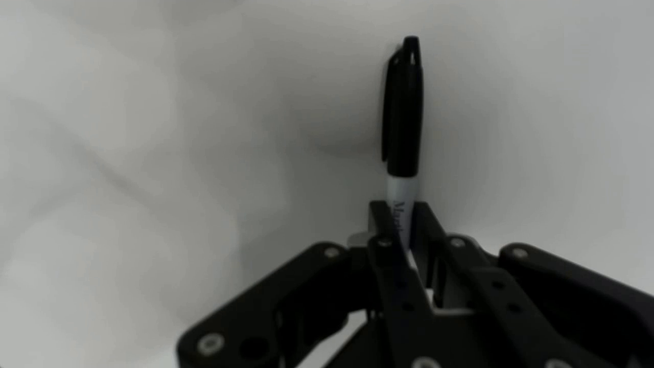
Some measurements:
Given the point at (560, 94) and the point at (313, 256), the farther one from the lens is the point at (560, 94).
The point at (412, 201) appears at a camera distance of 17 centimeters.
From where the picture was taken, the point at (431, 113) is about 16 centimeters away.
